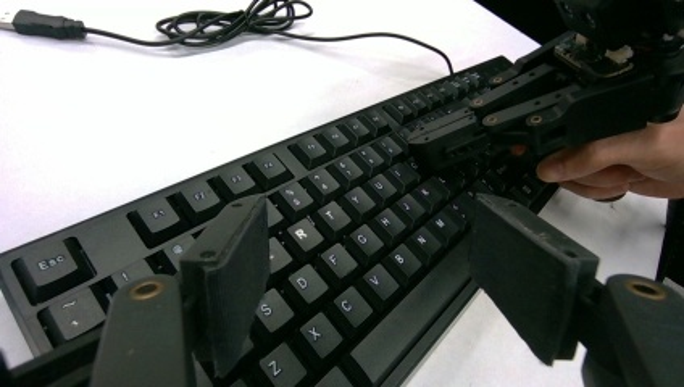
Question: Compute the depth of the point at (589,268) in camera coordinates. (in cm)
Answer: 6.6 cm

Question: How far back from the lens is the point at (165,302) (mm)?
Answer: 61 mm

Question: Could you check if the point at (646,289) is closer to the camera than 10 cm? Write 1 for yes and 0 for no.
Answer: 1

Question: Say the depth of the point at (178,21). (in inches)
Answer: 9.6 in

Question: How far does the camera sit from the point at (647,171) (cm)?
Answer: 19.4 cm

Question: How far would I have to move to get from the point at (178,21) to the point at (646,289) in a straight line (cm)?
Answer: 28.5 cm

